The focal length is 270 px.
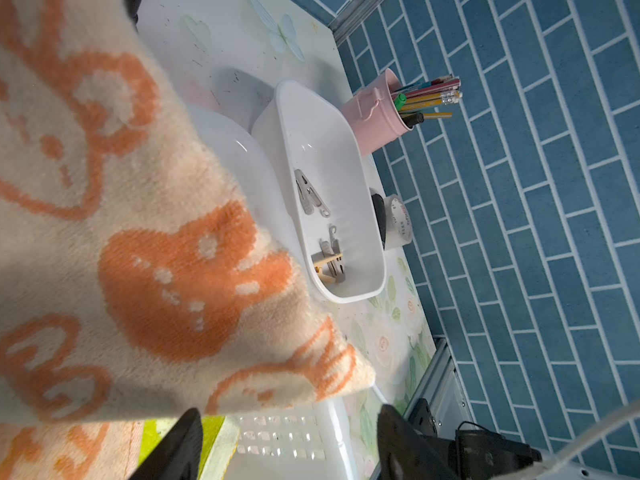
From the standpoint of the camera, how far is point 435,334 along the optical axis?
2.239 ft

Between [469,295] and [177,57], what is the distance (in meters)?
0.658

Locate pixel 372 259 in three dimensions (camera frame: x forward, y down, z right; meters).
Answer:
(0.376, 0.026, 0.069)

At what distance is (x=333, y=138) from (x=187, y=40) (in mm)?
206

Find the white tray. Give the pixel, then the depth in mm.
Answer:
[354,174], 390 mm

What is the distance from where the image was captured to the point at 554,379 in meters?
0.573

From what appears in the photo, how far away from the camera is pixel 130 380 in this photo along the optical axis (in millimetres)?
91

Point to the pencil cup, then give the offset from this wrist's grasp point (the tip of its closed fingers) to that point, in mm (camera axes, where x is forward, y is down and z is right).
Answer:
(372, 116), offset (336, -228, 86)

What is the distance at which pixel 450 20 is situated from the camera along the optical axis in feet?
1.848

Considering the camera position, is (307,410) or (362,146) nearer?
(307,410)

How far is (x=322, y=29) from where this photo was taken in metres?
0.585

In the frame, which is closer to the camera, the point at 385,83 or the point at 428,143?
the point at 385,83

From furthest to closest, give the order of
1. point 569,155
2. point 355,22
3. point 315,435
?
point 355,22, point 569,155, point 315,435

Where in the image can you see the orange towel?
(122,249)

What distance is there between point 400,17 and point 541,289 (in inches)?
22.73

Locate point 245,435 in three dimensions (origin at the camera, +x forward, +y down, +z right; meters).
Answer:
(0.181, 0.132, -0.054)

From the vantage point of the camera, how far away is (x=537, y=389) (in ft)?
1.937

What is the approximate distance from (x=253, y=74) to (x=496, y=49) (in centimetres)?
44.5

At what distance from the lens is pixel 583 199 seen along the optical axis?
1.666 feet

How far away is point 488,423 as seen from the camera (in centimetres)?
64.7
